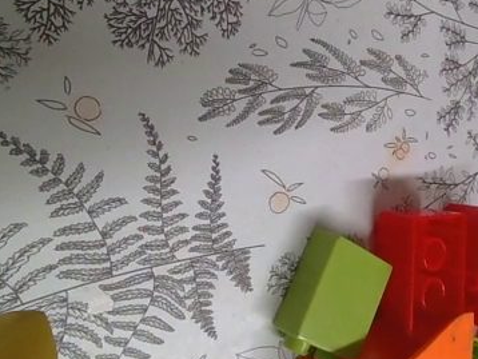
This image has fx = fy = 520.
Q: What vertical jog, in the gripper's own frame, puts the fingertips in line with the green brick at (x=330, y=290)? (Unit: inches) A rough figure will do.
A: Move the gripper 2 in down.
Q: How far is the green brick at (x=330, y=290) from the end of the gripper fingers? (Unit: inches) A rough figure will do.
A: Looks like 4 in.
